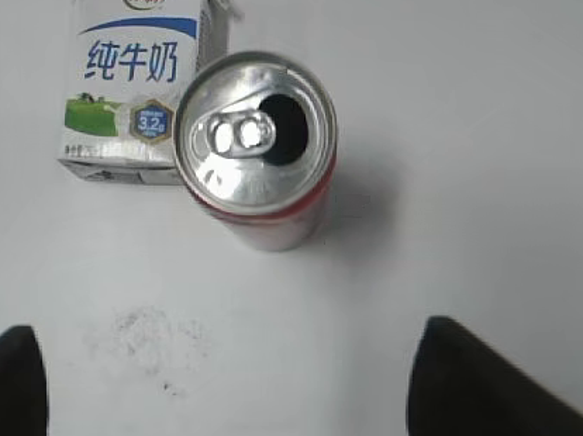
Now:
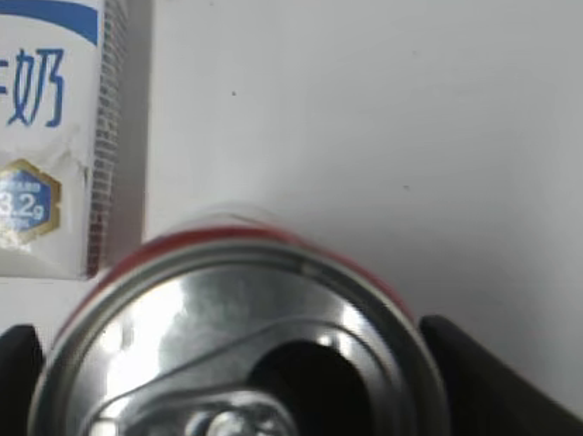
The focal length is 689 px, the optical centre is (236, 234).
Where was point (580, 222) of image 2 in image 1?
[503, 152]
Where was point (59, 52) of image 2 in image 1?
[175, 43]
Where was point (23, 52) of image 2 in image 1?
[155, 44]
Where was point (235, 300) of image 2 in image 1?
[252, 77]
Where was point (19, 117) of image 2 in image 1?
[152, 77]
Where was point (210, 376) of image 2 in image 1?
[241, 106]
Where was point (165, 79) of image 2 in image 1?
hidden
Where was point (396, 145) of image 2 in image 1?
[379, 105]
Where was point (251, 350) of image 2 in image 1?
[258, 96]
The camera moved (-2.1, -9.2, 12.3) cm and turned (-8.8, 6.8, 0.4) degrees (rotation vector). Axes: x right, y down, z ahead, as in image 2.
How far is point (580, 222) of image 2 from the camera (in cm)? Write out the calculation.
Match in image 1: (503, 152)
Lens distortion: small
Without the rotation = (503, 152) rotated by (8.8, -6.8, -0.4) degrees = (418, 45)
Shift in y = 45 - 222 = -177 px
Pixels from centre = 45 - 234 = -189 px
Depth = (focal length * move down - pixels from centre * move ahead) / shift = (689 * (-9.2) - (-189) * 12.3) / (-177) = (-6338.8 - (-2324.7)) / (-177) = -4014.1 / (-177) = 22.7 cm
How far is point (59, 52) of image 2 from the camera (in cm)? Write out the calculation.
Match in image 1: (175, 43)
Lens distortion: small
Without the rotation = (175, 43) rotated by (8.8, -6.8, -0.4) degrees = (83, -81)
Shift in y = -81 - 52 = -133 px
Pixels from centre = -81 - 234 = -315 px
Depth = (focal length * move down - pixels from centre * move ahead) / shift = (689 * (-9.2) - (-315) * 12.3) / (-133) = (-6338.8 - (-3874.5)) / (-133) = -2464.3 / (-133) = 18.5 cm
